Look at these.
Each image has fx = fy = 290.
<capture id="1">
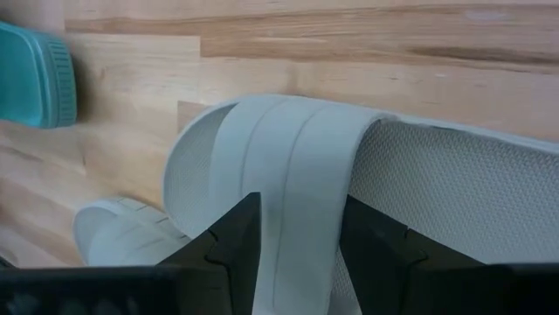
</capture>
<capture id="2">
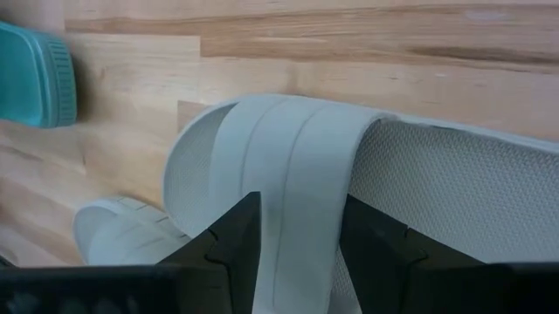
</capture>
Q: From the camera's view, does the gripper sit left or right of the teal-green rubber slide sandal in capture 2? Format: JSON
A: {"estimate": "right"}
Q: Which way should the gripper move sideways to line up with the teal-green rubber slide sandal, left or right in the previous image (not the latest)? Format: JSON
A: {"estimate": "left"}
